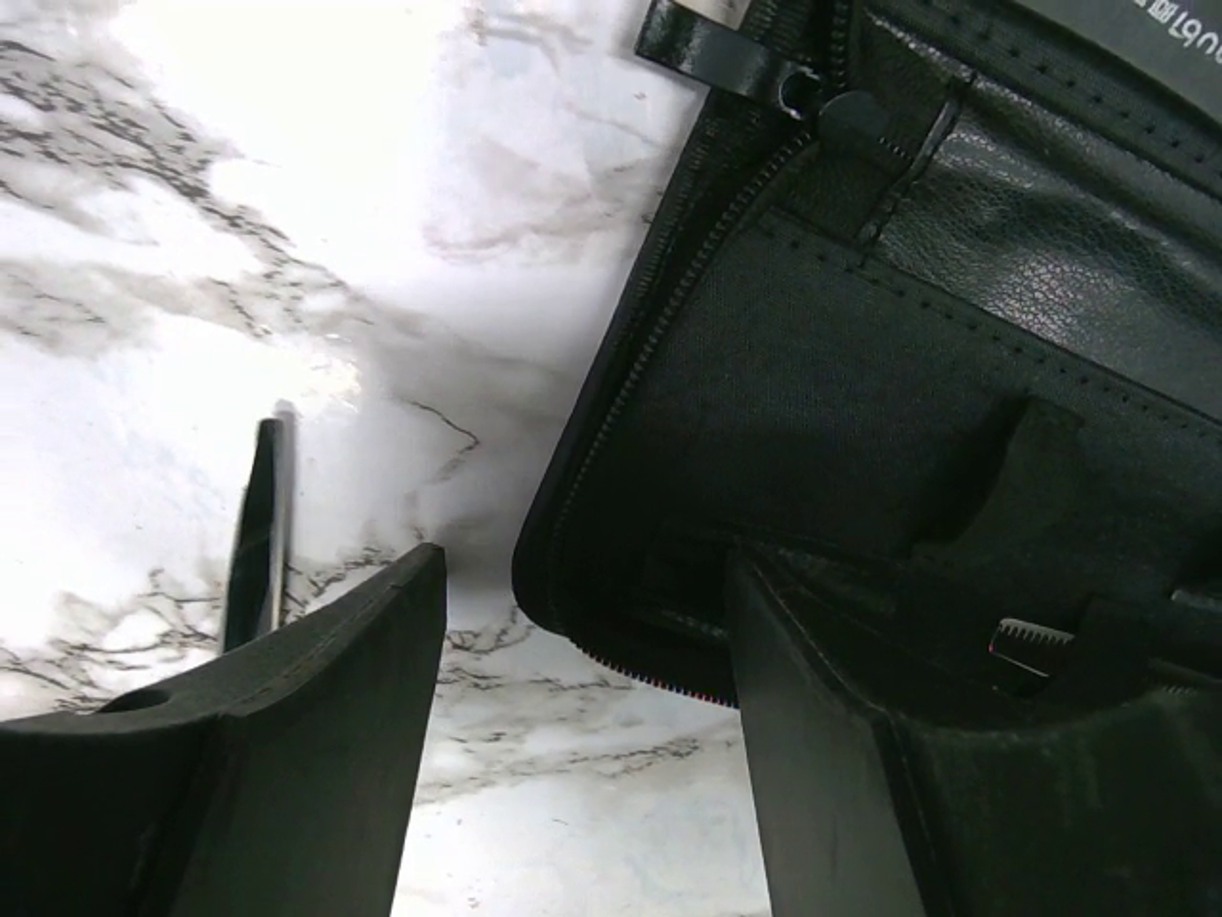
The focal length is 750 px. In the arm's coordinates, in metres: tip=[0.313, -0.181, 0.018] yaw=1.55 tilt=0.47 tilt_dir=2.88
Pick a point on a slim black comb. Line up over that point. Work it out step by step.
Slim black comb: pixel (258, 535)
Spot straight below the gripper: (583, 558)
Error right in the image ~ -0.063 m
Error up in the image ~ 0.008 m
Image right, in the arm's axes = (cos(yaw), sin(yaw)) = (cos(1.55), sin(1.55)) = (0.021, 1.000)
Image up, in the arm's axes = (-sin(yaw), cos(yaw)) = (-1.000, 0.021)
Move = error right * image right + error up * image up = -0.063 * (0.021, 1.000) + 0.008 * (-1.000, 0.021) = (-0.009, -0.063) m
New position = tip + move = (0.313, -0.181) + (-0.009, -0.063) = (0.304, -0.244) m
Distance to move = sqrt((-0.009)**2 + (-0.063)**2) = 0.064 m
Lined up before moving (within 0.02 m)? 0.064 >= 0.02, so no
